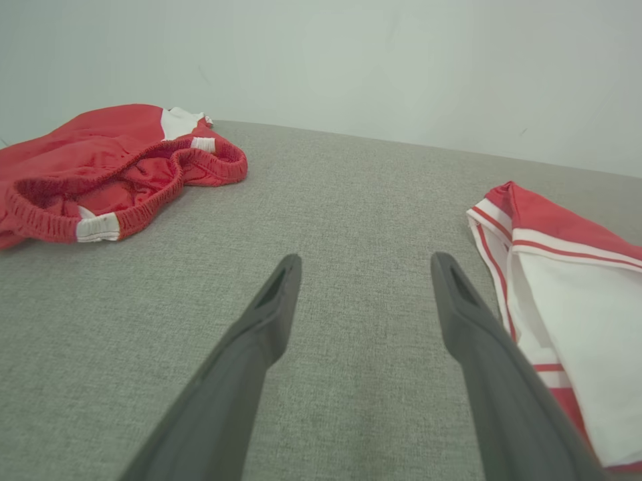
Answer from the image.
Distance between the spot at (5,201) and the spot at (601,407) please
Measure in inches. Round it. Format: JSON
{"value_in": 14}

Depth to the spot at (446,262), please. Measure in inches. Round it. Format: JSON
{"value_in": 4}

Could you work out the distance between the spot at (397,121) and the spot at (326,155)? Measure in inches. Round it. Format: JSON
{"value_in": 11}

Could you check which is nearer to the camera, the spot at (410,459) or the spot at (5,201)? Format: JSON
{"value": "spot at (410,459)"}

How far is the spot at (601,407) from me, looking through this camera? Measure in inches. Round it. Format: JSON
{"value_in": 5}

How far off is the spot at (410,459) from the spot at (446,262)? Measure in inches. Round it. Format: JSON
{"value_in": 4}

